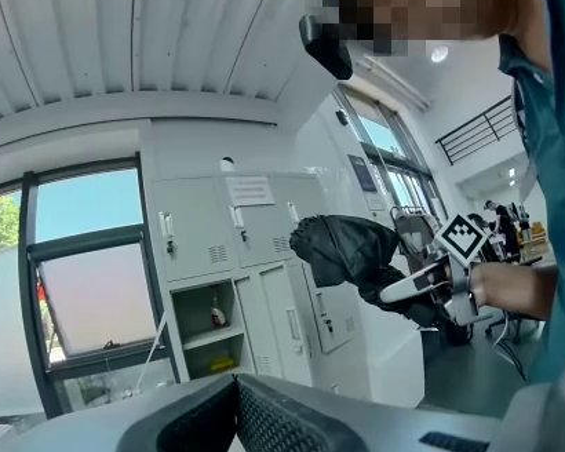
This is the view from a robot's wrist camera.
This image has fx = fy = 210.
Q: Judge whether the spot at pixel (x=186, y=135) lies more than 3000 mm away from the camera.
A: no
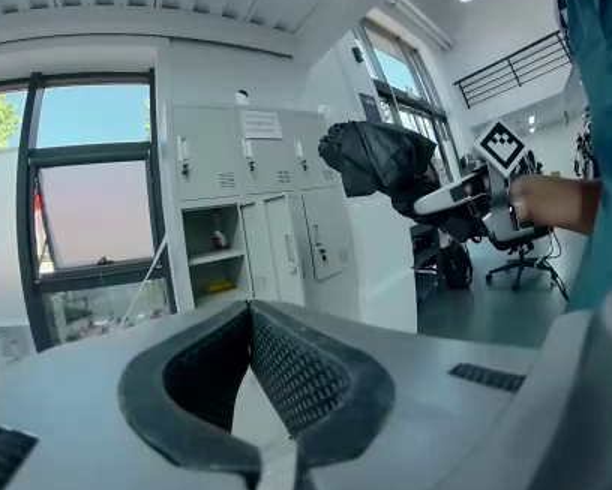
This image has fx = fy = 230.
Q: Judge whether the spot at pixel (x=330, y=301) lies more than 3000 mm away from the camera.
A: no
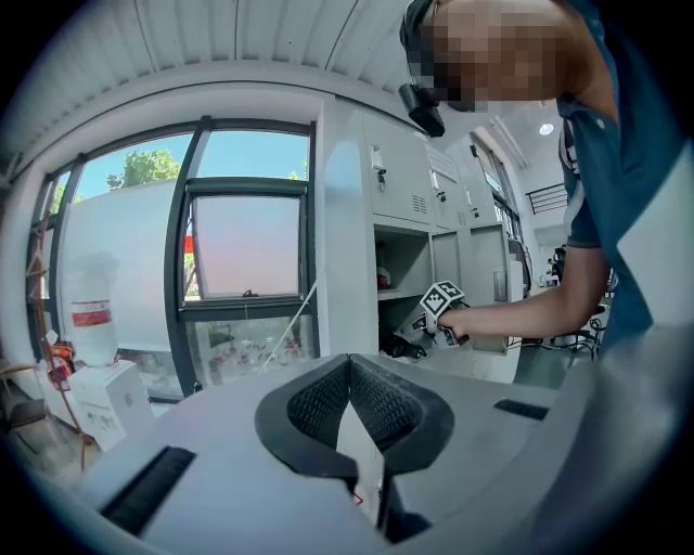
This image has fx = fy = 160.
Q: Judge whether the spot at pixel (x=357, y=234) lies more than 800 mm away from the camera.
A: no
